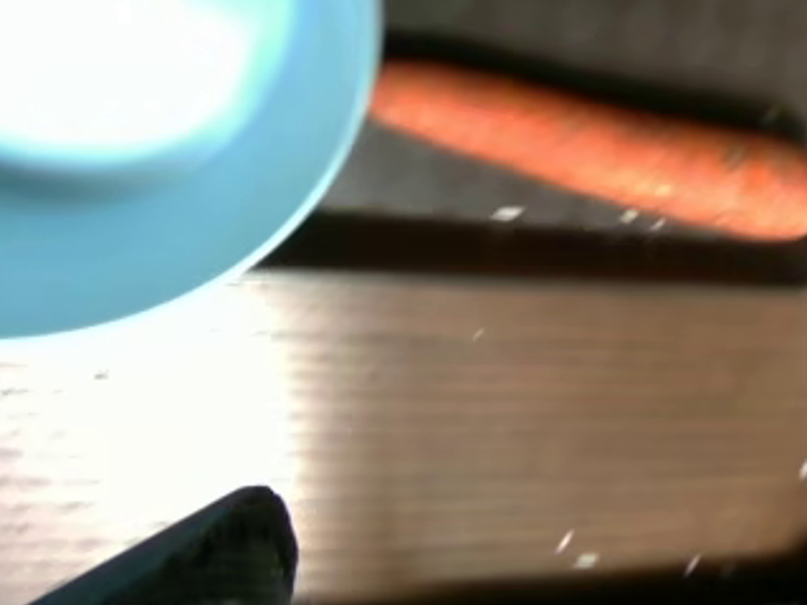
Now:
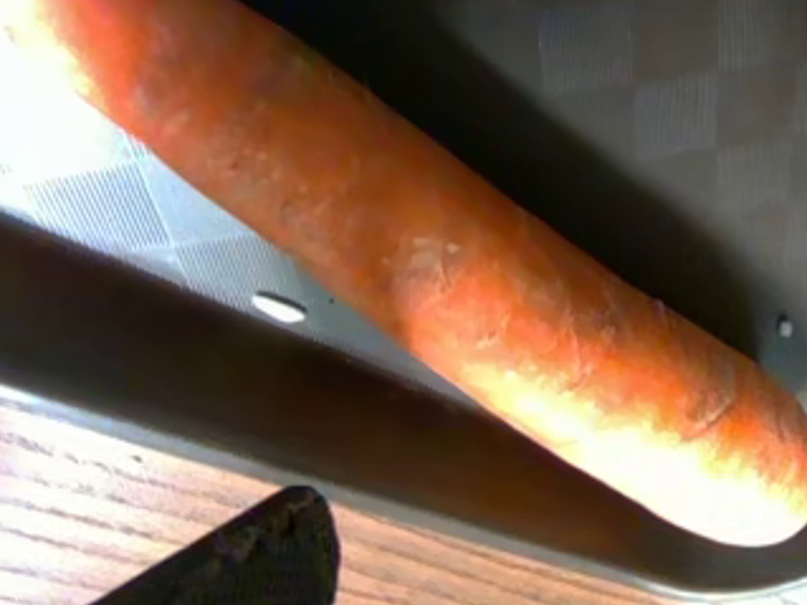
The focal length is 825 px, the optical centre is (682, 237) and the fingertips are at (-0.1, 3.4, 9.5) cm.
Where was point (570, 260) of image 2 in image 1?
[628, 115]
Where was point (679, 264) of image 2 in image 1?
[693, 99]
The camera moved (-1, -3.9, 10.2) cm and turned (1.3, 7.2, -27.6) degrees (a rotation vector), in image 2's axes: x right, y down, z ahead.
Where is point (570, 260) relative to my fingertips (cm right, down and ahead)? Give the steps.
Same point in image 1: (628, 115)
Lens distortion: small
Corrected for the turn = (628, 115) rotated by (-1.3, -7.2, 27.6) degrees = (586, 96)
Parallax in y = 96 - 260 = -164 px
Pixels from centre = 96 - 237 = -141 px
Depth = (focal length * move down - pixels from centre * move ahead) / parallax = (825 * (-3.9) - (-141) * 10.2) / (-164) = (-3217.5 - (-1438.2)) / (-164) = -1779.3 / (-164) = 10.8 cm
Right of the camera = (x - centre x) * depth / focal length = (570 - 682) * 10.8 / 825 = -1.5 cm
Down from the camera = (y - centre y) * depth / focal length = (260 - 237) * 10.8 / 825 = 0.3 cm
From the fingertips = (right, down, depth) - fingertips = (-1.5, 0.3, 10.8) - (-0.1, 3.4, 9.5) = (-1.4, -3.1, 1.3) cm
Between the fingers? no
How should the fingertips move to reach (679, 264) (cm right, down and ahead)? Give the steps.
Same point in image 1: (693, 99)
Lens distortion: small
Corrected for the turn = (693, 99) rotated by (-1.3, -7.2, 27.6) degrees = (651, 114)
Parallax in y = 114 - 264 = -150 px
Pixels from centre = 114 - 237 = -123 px
Depth = (focal length * move down - pixels from centre * move ahead) / parallax = (825 * (-3.9) - (-123) * 10.2) / (-150) = (-3217.5 - (-1254.6)) / (-150) = -1962.9 / (-150) = 13.1 cm
Right of the camera = (x - centre x) * depth / focal length = (679 - 682) * 13.1 / 825 = 0.0 cm
Down from the camera = (y - centre y) * depth / focal length = (264 - 237) * 13.1 / 825 = 0.4 cm
From the fingertips = (right, down, depth) - fingertips = (0.0, 0.4, 13.1) - (-0.1, 3.4, 9.5) = (0.1, -3.0, 3.6) cm
Between the fingers? no
